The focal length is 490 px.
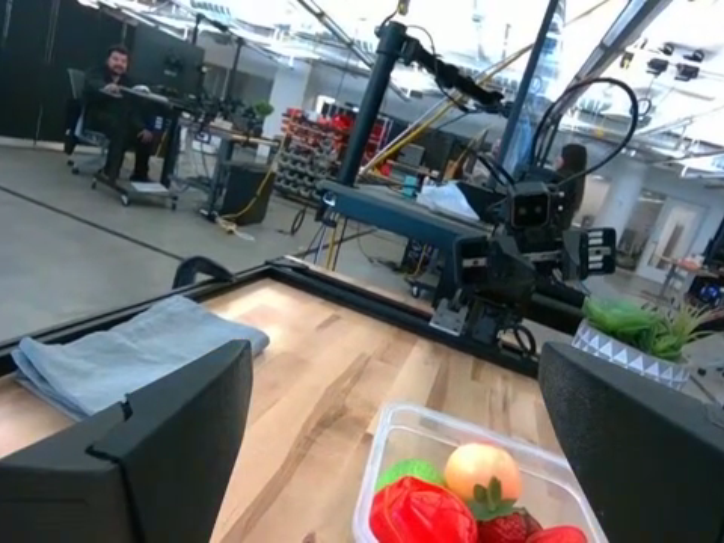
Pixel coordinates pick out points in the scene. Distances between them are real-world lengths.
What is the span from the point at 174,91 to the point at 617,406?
4.950 metres

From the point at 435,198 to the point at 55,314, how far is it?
1768mm

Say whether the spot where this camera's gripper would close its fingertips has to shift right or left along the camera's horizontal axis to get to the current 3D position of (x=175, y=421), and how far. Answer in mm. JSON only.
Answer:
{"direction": "left", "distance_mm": 35}

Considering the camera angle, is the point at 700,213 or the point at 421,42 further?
the point at 700,213

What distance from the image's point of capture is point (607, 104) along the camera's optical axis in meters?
4.162

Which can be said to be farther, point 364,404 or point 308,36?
point 308,36

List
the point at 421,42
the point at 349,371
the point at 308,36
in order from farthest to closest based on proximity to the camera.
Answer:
the point at 308,36 > the point at 421,42 > the point at 349,371

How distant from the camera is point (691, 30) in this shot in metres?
4.110

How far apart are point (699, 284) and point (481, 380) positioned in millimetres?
4335

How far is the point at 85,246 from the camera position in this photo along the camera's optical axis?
293.3cm

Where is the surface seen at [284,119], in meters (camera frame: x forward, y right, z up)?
(4.605, -0.734, 1.427)

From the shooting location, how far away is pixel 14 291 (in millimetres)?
2223

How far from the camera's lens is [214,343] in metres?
0.485

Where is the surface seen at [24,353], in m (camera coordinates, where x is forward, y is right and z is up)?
(0.378, -0.266, -0.065)

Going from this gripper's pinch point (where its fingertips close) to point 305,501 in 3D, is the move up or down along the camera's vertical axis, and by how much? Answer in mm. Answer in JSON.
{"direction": "down", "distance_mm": 135}

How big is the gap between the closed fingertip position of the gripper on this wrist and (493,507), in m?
0.280

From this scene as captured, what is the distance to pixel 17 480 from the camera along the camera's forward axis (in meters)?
0.041

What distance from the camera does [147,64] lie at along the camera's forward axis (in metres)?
4.325

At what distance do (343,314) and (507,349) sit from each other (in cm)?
28.9

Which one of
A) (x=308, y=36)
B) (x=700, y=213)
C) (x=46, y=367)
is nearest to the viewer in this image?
(x=46, y=367)

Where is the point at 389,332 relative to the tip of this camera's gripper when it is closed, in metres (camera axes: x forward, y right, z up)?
(0.519, 0.027, -0.058)

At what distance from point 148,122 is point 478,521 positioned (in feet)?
15.621

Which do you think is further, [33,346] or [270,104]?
[270,104]

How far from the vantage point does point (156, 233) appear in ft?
11.394

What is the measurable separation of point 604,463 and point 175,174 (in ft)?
16.186

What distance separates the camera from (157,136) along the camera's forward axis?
4.422 meters

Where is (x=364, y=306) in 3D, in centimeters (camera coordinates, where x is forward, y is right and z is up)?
(79.5, 0.3, -5.8)
